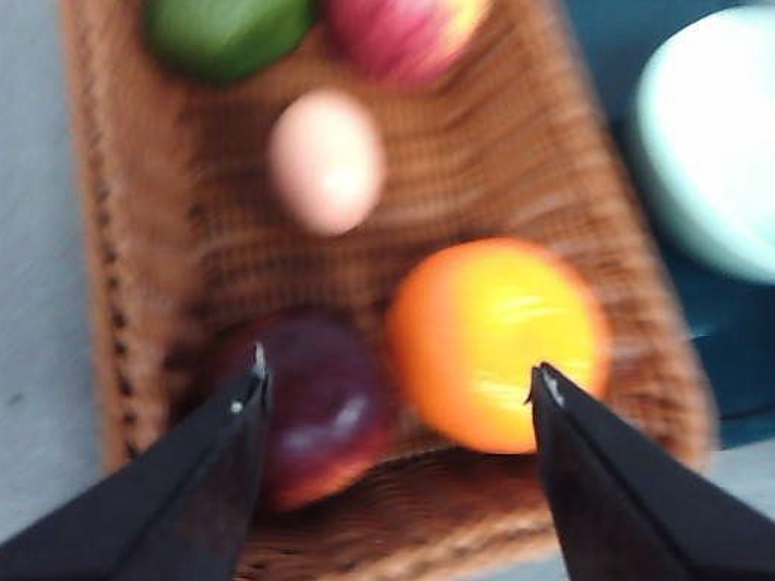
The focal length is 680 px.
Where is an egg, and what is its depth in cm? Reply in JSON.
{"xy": [326, 153], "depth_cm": 26.5}
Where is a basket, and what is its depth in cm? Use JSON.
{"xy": [499, 150], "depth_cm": 31.2}
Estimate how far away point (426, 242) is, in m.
0.304
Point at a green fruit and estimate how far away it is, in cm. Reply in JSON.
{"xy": [227, 8], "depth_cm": 26.7}
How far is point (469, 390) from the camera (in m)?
0.225
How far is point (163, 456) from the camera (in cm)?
9.3
